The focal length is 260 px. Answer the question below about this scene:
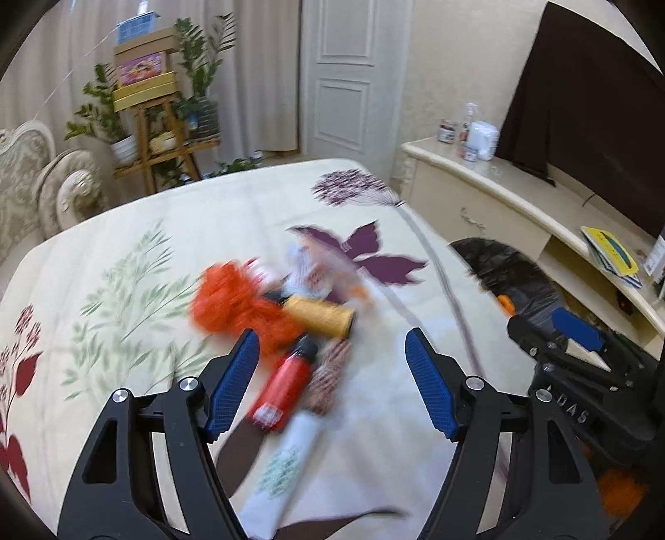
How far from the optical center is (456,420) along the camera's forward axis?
6.1cm

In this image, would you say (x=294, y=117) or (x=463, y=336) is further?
(x=294, y=117)

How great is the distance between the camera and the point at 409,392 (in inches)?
6.36

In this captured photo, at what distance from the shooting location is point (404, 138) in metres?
1.464

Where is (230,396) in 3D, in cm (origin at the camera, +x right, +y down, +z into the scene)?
(-3.6, 4.4, 7.6)

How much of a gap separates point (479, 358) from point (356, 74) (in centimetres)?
183.9

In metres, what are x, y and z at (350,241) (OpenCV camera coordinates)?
(0.019, -0.029, 0.275)

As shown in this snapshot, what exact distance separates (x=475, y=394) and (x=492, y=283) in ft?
1.517

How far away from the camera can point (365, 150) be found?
1.700 metres

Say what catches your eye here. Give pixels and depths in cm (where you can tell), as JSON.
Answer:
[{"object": "twine ball", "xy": [328, 374], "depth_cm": 15.9}, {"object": "yellow thread spool", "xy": [320, 318]}, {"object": "crumpled wrapper", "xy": [310, 268], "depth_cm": 22.5}, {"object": "white door", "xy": [349, 75], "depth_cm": 141.3}, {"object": "armchair", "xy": [38, 183]}, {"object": "white tube", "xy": [283, 470], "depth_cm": 11.4}]

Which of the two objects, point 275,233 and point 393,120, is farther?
point 393,120

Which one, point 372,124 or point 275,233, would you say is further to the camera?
point 372,124

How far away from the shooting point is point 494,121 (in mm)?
993

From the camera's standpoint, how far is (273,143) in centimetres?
197.1

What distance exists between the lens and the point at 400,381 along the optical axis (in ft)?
0.553

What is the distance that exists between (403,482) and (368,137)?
6.057 feet

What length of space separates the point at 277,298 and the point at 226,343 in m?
0.056

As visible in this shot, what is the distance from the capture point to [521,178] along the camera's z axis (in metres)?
0.818
